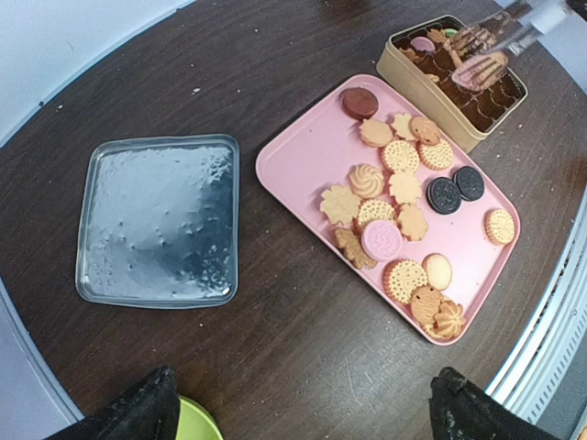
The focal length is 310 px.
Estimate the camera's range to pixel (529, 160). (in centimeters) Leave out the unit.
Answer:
39.4
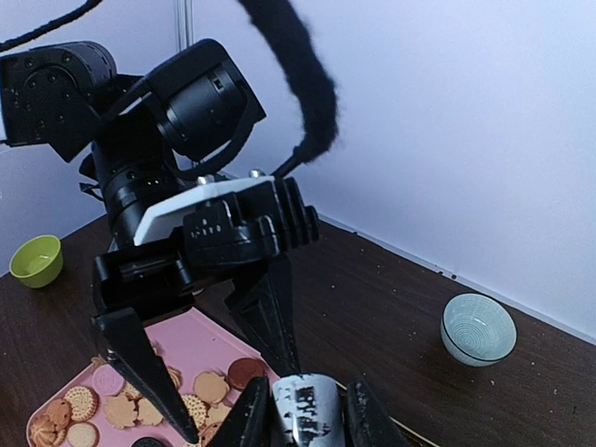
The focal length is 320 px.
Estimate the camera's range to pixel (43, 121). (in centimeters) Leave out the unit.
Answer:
13.1
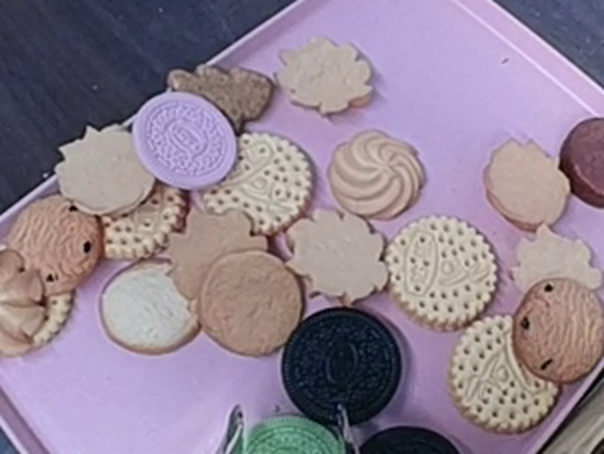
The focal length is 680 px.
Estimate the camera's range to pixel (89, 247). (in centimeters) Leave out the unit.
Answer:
26.4
